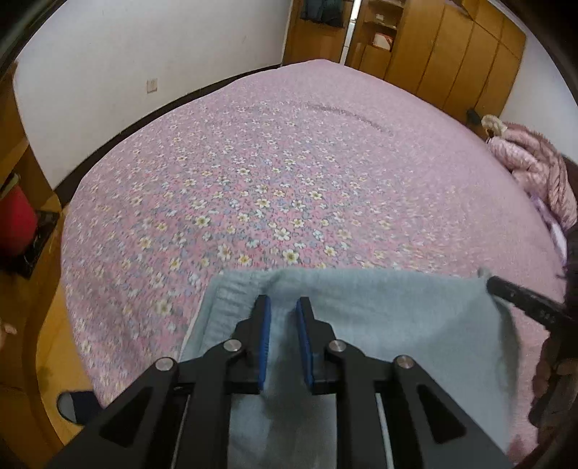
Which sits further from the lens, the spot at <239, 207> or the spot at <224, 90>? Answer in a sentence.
That would be the spot at <224, 90>.

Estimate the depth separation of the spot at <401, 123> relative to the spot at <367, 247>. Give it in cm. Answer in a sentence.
It's 21.5 centimetres deeper.

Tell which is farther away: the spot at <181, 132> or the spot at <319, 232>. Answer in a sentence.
The spot at <181, 132> is further.

